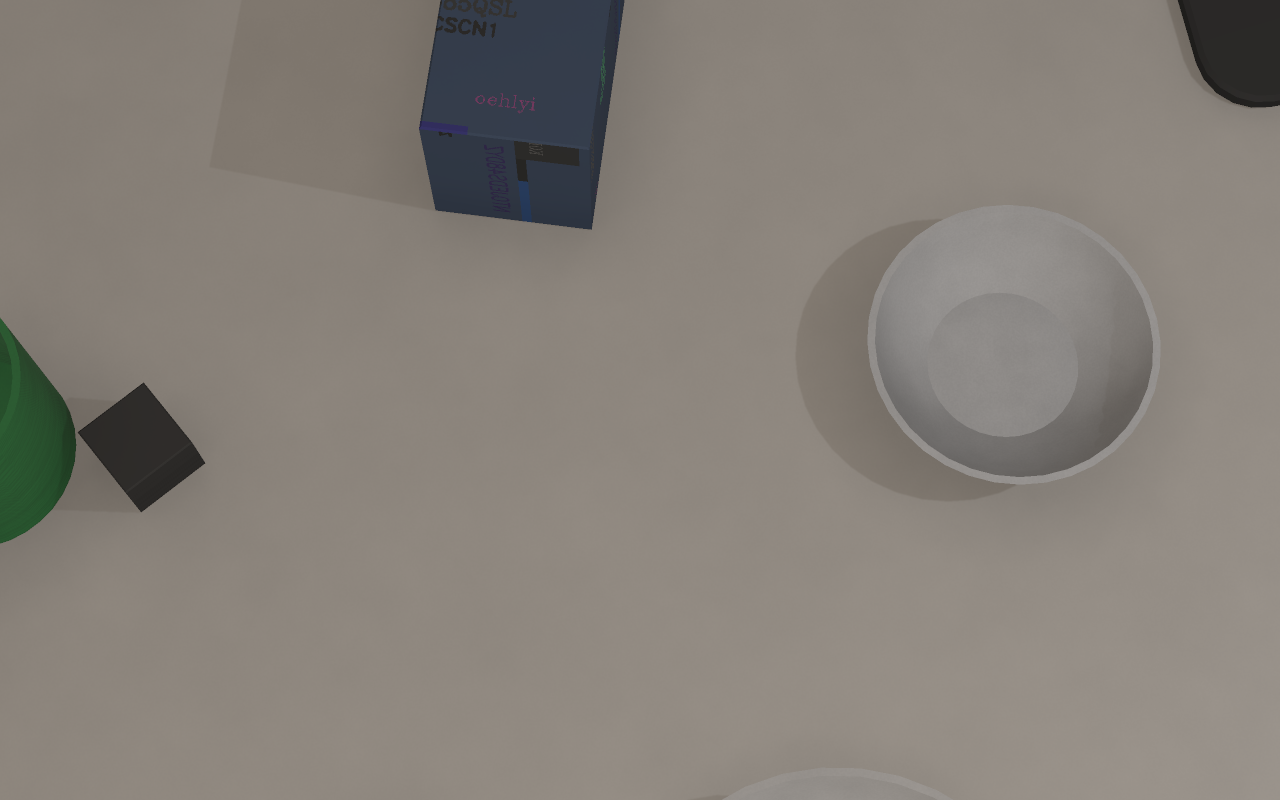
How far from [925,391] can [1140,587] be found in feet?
0.376

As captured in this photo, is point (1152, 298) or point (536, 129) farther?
point (1152, 298)

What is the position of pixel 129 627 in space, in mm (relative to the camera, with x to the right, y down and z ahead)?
(-200, 89, 943)

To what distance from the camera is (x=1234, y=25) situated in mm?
1009

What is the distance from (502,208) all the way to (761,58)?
130 mm

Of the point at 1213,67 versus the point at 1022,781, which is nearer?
the point at 1022,781

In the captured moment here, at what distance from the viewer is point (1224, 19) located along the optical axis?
3.313 ft

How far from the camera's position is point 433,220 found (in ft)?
3.255

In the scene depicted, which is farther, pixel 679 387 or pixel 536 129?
pixel 679 387

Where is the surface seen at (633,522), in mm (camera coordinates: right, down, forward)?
(-3, 49, 957)

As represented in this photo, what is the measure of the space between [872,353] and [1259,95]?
20.7 cm

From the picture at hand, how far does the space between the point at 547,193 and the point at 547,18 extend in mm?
73

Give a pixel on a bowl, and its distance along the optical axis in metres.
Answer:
(1014, 344), 0.975 metres

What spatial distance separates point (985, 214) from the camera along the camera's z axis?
0.960 meters

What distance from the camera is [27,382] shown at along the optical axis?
885 millimetres

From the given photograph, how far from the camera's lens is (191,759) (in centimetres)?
92.9

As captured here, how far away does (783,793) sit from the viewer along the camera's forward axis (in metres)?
0.890

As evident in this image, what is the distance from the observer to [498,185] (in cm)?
95.6
